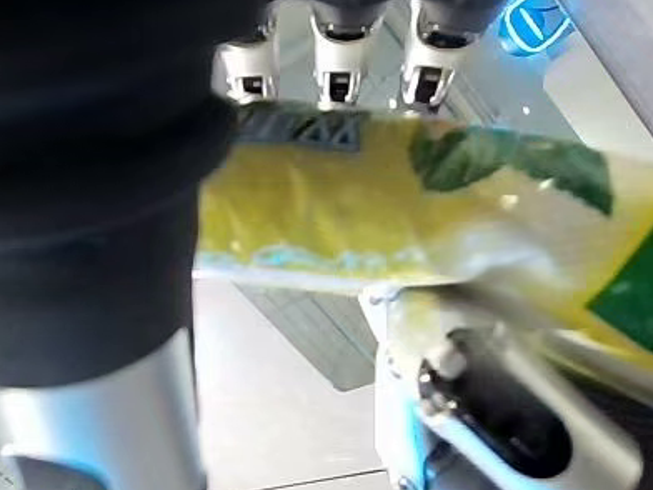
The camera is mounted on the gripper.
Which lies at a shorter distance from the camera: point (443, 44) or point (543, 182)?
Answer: Point (543, 182).
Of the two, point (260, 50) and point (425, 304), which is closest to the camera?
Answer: Point (425, 304).
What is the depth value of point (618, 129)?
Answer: 0.519m.
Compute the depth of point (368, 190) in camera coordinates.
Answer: 0.119m.
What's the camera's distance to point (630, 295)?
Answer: 0.138m.
